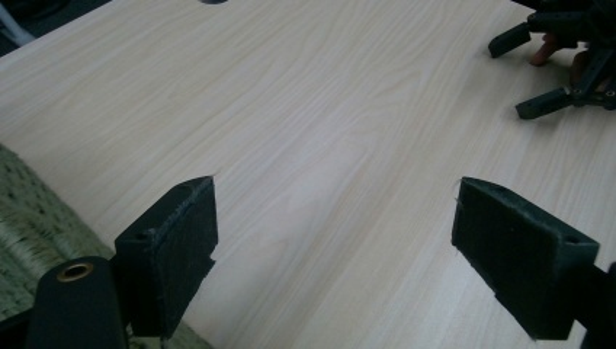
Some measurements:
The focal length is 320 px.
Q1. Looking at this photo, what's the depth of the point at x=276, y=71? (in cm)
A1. 33.9

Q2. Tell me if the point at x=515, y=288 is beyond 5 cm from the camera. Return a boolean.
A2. True

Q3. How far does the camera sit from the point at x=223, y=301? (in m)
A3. 0.223

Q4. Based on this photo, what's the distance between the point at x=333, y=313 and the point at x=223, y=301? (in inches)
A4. 3.1

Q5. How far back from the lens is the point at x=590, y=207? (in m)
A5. 0.275

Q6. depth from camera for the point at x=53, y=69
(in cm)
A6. 32.6

